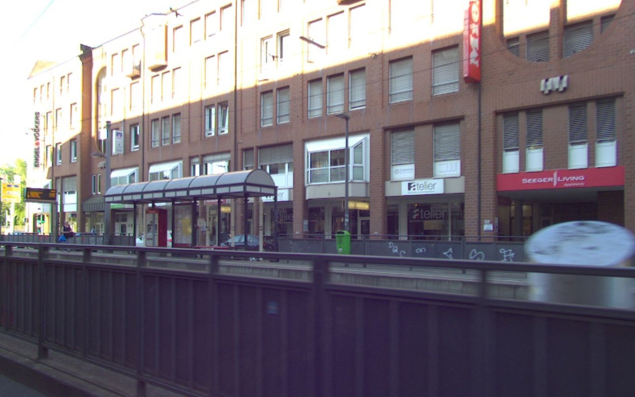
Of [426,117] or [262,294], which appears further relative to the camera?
[426,117]

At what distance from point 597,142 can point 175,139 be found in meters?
25.3

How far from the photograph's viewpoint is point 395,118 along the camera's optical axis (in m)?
23.8

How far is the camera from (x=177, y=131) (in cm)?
3353

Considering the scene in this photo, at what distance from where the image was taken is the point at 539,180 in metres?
20.5

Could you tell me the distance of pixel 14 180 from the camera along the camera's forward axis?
4833 centimetres

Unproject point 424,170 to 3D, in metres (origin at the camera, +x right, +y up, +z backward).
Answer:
(4.97, 1.25, -23.12)

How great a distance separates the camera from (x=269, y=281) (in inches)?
508

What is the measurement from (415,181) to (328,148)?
4.86 meters

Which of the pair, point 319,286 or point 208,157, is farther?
point 208,157

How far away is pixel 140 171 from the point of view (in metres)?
35.3

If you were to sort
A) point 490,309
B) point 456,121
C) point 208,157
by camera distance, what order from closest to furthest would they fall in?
point 490,309 → point 456,121 → point 208,157

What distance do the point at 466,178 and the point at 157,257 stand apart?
13.8 metres

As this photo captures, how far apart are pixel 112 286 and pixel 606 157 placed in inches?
723

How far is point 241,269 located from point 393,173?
40.7 ft

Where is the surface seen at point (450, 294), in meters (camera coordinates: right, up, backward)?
(2.78, -2.00, -10.40)

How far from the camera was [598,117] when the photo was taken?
1972cm

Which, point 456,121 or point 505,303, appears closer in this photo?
point 505,303

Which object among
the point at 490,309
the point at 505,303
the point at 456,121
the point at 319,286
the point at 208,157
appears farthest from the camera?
the point at 208,157

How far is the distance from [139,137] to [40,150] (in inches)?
504

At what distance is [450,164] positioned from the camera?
74.7 feet

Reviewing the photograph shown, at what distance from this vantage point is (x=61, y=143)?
42.6 meters

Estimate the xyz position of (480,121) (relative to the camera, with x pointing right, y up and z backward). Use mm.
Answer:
(6959, 3244, -21675)
